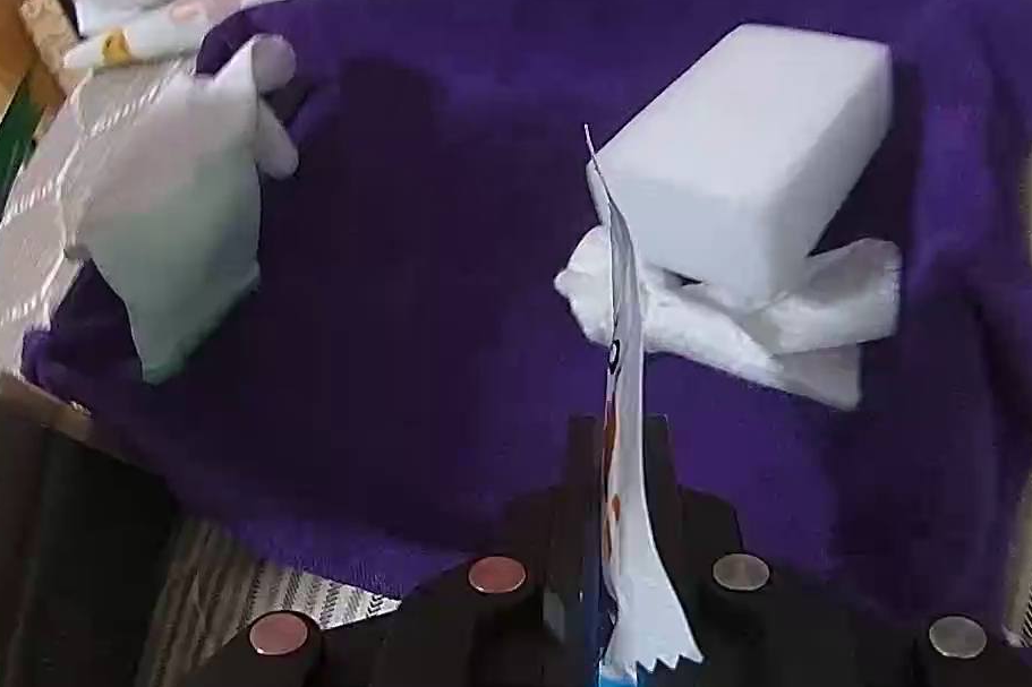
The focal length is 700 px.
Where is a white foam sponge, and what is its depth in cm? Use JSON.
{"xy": [738, 165], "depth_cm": 15.6}
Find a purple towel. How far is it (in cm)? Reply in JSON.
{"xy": [404, 369], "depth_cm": 21.2}
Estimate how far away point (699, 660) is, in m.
0.070
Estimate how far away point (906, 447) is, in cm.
13.7
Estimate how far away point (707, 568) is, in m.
0.081
